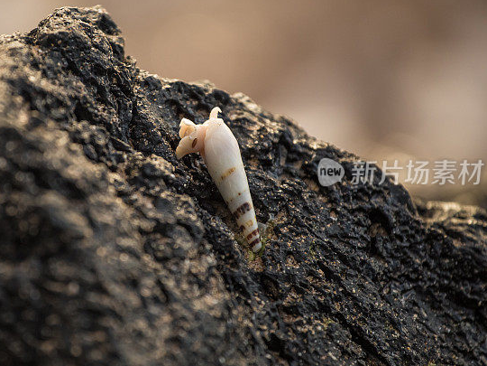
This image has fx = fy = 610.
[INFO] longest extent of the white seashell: 0.03 m.
